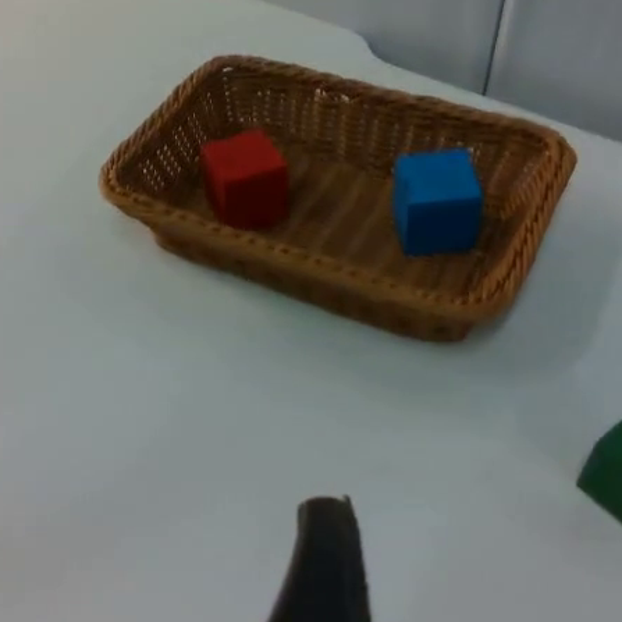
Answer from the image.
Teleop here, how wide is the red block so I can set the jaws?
6.0 cm

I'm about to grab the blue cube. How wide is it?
5.8 cm

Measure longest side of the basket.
29.0 cm

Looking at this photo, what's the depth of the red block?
58.5 cm

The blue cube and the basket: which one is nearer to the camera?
the blue cube

